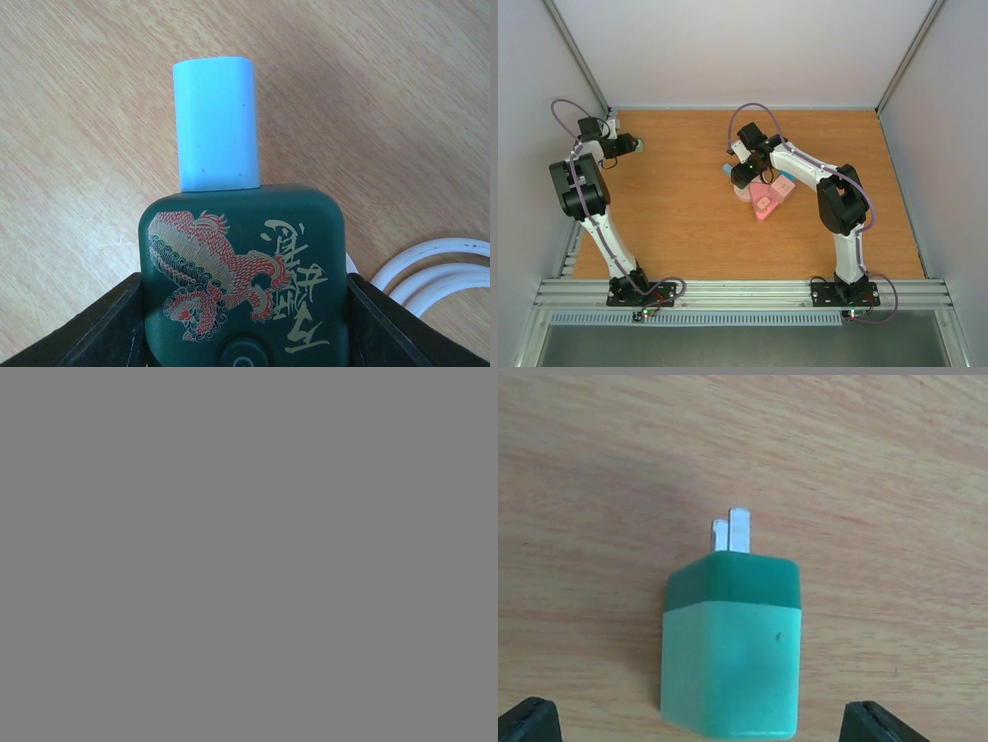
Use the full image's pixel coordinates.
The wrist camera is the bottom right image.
1. closer to camera: the green plug near [733, 648] or point [901, 715]?
green plug near [733, 648]
2. Compare the depth of point [603, 383] and point [506, 698]. Which is farther?
point [603, 383]
3. Quick one: depth of point [962, 562]? (Unit: cm)
21.2
4. Give me the range from the camera to point [832, 450]. (Unit: cm)
19.3
5. If you measured from the camera, how much farther would point [569, 390] be than point [770, 668]? (Unit: cm)
3.5
